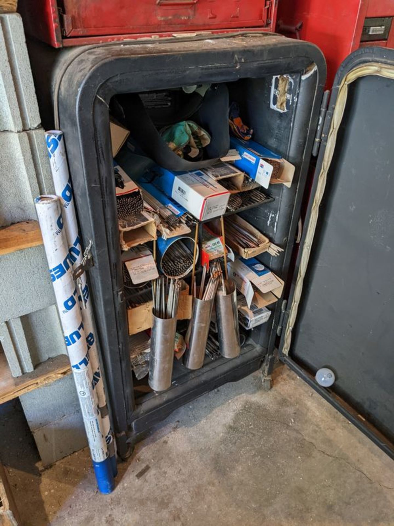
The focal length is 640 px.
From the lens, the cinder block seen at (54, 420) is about 1.98 m away.
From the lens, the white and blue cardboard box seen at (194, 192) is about 1.74 m away.
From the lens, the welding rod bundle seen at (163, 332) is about 1.86 m away.
